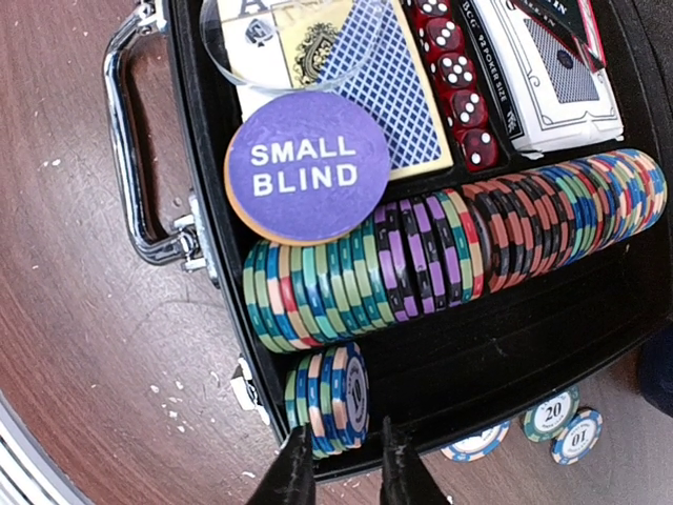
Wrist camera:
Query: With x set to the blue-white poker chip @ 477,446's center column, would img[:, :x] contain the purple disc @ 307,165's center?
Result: yes
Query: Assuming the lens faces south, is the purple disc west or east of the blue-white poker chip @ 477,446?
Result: east
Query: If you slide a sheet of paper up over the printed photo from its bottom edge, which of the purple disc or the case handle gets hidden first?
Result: the case handle
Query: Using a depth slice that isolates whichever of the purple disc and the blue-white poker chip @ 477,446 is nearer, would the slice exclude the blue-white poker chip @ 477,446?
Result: yes
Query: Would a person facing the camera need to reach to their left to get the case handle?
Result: no
